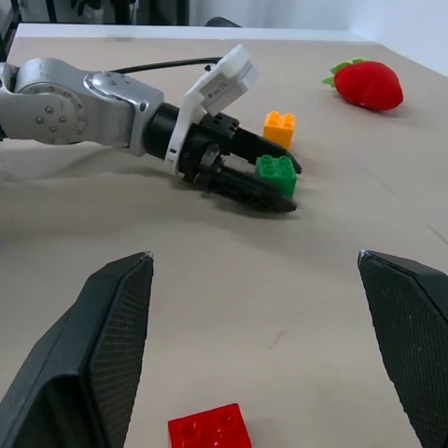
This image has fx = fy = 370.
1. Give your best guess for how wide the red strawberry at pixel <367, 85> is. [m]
approximately 0.060 m
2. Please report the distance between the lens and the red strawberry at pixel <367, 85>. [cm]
approximately 48.9 cm
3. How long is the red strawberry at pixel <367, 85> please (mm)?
approximately 101 mm
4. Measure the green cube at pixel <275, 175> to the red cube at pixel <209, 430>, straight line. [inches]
approximately 8.1 in
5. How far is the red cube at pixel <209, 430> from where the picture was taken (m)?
approximately 0.145 m
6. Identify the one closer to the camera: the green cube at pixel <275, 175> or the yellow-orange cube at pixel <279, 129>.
the green cube
